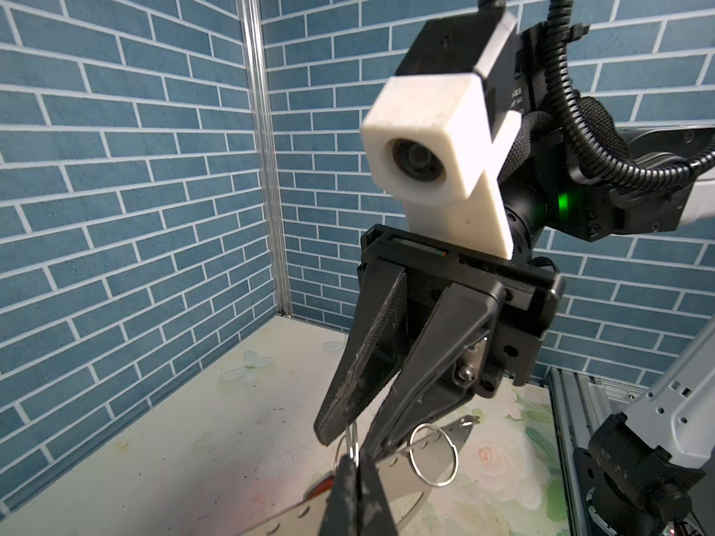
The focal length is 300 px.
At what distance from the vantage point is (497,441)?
512mm

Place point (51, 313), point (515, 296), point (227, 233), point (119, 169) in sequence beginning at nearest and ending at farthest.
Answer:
point (515, 296) < point (51, 313) < point (119, 169) < point (227, 233)

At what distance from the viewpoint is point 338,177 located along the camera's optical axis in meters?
0.748

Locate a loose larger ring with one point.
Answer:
(433,454)

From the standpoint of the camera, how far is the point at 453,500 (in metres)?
0.420

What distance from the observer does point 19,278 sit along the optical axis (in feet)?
1.335

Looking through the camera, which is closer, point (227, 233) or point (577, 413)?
point (577, 413)

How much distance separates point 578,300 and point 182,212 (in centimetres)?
82.6

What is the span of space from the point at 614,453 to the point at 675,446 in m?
0.059

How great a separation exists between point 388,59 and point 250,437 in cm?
71.5

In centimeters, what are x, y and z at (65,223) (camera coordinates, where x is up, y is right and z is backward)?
(6.2, -43.5, -44.8)

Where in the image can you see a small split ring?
(352, 448)

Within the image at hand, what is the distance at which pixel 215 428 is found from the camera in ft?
1.731

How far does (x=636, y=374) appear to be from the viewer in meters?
0.611

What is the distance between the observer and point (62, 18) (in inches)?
16.99

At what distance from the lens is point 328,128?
28.39 inches

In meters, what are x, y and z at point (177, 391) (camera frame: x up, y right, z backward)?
(-0.243, -0.379, -0.611)

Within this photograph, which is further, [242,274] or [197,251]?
[242,274]

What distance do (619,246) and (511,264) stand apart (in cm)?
59.0
